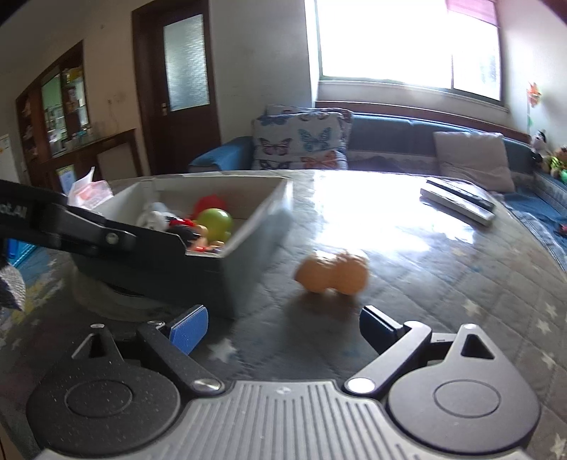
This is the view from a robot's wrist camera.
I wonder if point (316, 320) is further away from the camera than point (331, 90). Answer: no
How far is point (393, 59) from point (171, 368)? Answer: 9.5 ft
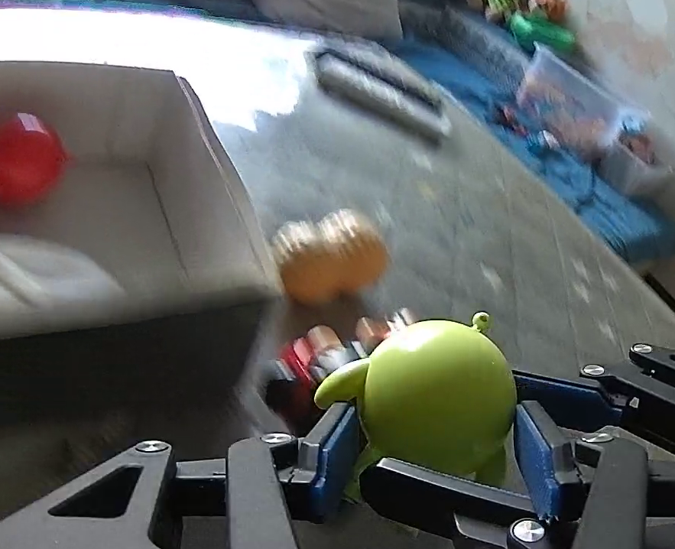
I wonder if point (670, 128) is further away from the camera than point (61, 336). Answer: yes
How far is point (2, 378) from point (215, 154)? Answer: 0.5 ft
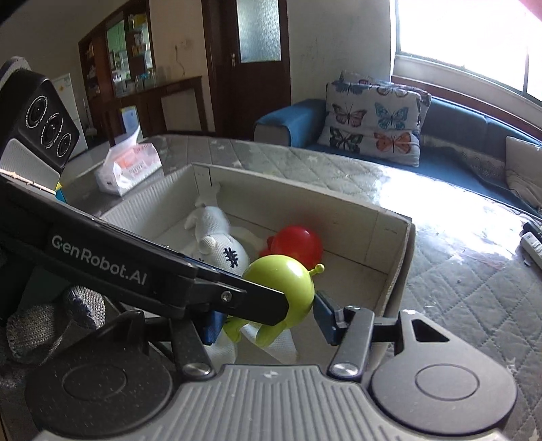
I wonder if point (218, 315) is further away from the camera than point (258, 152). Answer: no
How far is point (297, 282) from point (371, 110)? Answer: 4.9 ft
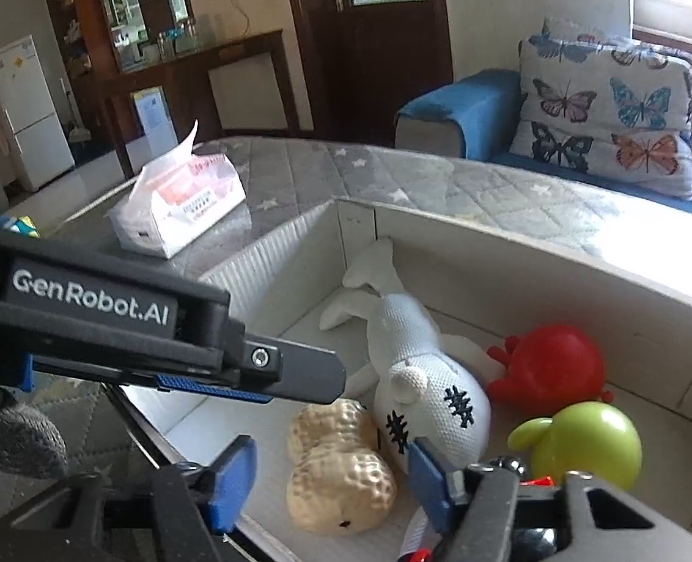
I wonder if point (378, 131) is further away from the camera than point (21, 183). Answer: no
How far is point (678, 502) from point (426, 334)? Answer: 0.5 ft
